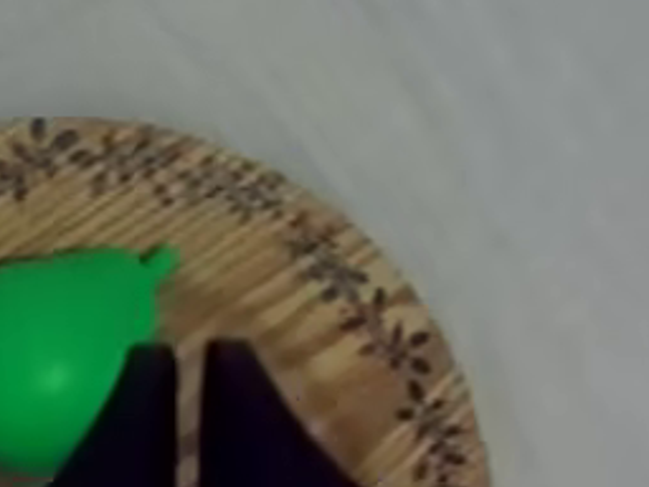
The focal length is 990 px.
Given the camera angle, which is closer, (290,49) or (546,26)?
(290,49)

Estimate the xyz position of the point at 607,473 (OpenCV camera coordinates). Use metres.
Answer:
(0.132, 0.105, 0.432)

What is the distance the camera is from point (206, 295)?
36.9 centimetres

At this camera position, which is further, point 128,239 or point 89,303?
point 128,239

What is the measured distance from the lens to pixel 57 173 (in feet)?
1.135

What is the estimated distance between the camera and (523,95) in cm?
44.1

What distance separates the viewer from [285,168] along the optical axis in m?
0.392

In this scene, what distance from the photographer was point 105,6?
0.372m

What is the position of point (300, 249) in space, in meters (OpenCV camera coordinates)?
(-0.009, 0.002, 0.380)

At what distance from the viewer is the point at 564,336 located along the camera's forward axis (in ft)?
1.419

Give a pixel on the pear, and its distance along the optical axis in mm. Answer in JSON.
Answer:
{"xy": [36, 356], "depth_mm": 288}

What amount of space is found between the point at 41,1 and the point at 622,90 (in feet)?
0.908

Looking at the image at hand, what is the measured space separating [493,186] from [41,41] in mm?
201

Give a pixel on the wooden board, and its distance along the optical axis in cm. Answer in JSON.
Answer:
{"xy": [351, 333], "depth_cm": 38.5}

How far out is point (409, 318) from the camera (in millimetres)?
393

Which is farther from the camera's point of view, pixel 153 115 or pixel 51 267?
pixel 153 115

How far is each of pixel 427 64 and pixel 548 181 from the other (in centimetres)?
7.7

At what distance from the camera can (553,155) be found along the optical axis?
442 mm

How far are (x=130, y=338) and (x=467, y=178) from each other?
17.9 cm
